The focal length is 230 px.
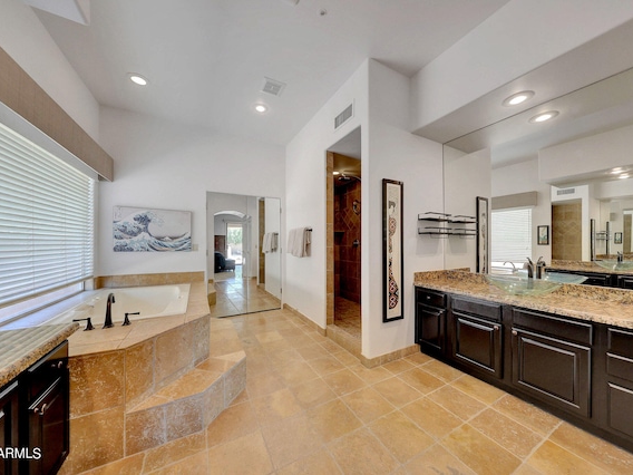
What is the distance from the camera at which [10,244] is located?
176 cm

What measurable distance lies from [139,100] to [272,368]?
12.0ft

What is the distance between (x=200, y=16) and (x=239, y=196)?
8.50ft

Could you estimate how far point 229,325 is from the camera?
288 centimetres

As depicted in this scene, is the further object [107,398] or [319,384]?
[319,384]

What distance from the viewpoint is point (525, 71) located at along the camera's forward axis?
168 cm

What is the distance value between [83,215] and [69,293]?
91cm

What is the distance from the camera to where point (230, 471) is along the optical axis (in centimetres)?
132

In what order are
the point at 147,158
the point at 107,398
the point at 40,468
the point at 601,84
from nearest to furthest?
the point at 40,468 < the point at 107,398 < the point at 601,84 < the point at 147,158

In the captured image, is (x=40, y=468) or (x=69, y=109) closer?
(x=40, y=468)

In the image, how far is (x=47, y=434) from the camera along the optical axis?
1.12m

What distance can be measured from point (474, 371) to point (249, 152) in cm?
424

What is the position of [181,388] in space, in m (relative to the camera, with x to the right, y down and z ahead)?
(-0.94, 1.05, 1.64)

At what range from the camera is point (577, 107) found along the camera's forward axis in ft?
6.23

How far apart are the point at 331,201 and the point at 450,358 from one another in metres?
2.21

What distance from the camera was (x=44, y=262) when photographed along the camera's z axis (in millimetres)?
2179

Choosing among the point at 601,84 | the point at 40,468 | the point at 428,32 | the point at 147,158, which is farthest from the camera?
the point at 147,158

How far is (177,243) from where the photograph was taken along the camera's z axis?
3536 mm

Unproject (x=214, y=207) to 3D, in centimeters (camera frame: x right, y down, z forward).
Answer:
(-171, -50, 396)

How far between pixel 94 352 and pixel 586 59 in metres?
3.59

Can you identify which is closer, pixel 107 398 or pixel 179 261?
pixel 107 398

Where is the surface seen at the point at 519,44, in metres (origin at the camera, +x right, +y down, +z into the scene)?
(1.49, -1.41, 1.71)

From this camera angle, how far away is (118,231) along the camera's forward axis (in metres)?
3.22
